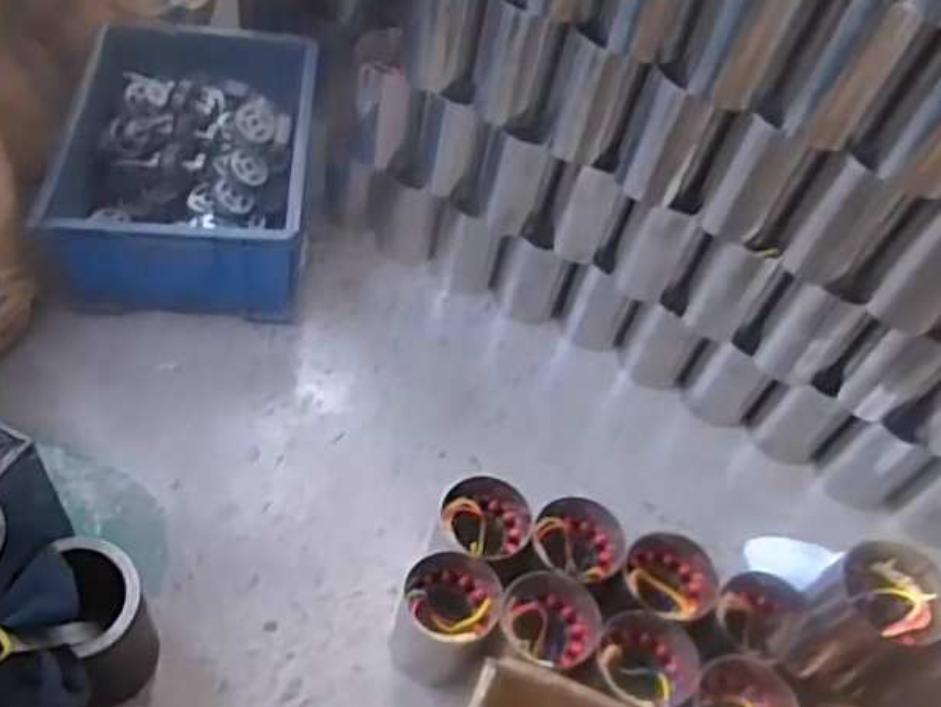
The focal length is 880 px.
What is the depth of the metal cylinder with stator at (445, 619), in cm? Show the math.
Edge pixels: (463, 554), (428, 687)
Physical span ~ 13.8 cm
Span in pixels = sqrt((463 - 428)**2 + (687 - 554)**2) = 138 px
Distance = focal length * physical span / span in pixels = 880 * 13.8 / 138 = 88.0 cm
